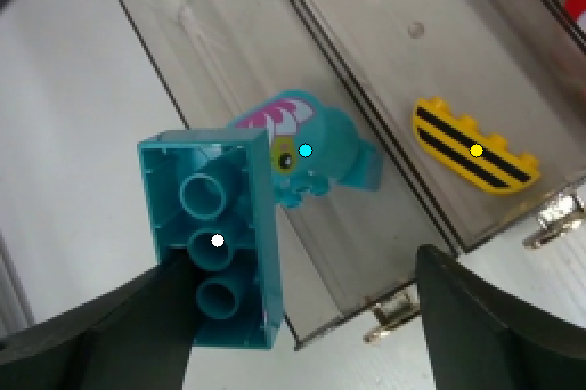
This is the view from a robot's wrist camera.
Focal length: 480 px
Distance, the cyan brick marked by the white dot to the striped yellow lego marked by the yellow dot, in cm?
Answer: Approx. 12 cm
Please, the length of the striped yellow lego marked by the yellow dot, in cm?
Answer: Approx. 6 cm
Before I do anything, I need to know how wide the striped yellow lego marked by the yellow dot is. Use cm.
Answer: Approx. 2 cm
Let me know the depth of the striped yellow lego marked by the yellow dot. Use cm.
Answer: Approx. 21 cm
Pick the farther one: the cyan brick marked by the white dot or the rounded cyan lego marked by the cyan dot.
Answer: The rounded cyan lego
